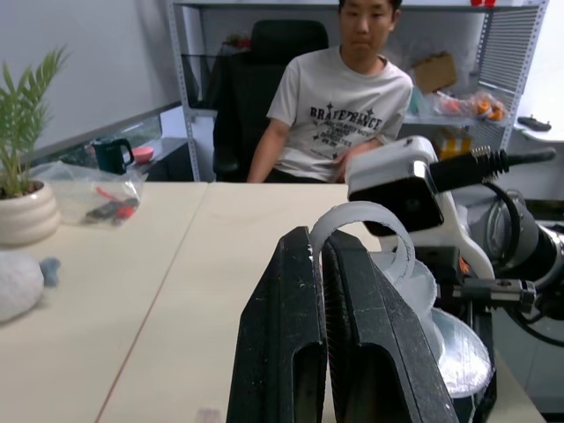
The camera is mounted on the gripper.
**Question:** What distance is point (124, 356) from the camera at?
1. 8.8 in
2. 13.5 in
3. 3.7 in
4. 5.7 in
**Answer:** 2

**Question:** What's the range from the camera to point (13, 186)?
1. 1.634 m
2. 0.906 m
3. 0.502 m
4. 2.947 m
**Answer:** 3

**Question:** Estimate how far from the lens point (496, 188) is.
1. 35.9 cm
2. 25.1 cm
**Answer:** 2

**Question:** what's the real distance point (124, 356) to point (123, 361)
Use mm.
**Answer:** 7 mm

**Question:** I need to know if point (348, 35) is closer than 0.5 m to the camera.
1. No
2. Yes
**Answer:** 1

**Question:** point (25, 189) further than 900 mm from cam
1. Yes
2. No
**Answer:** 2

